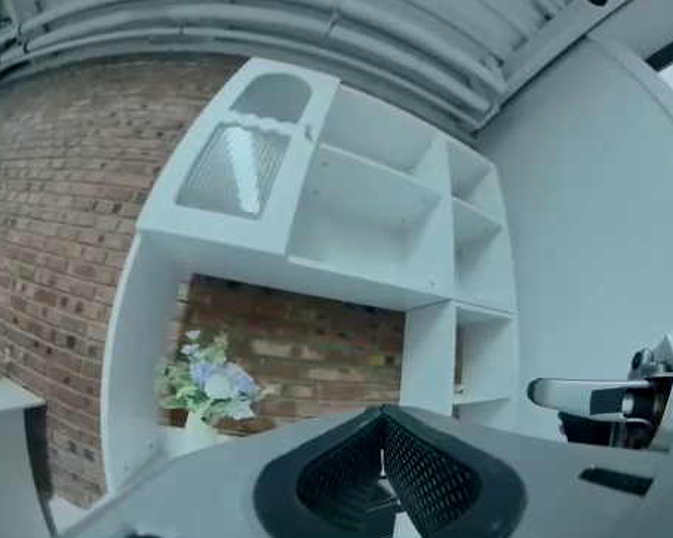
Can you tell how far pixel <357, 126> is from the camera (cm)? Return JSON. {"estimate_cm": 75.5}
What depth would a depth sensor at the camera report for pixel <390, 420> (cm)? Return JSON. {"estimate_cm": 8.6}
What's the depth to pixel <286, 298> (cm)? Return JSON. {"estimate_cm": 69.4}
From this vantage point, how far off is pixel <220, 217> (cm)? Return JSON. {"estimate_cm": 39.8}
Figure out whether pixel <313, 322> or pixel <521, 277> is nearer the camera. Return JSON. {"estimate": "pixel <313, 322>"}
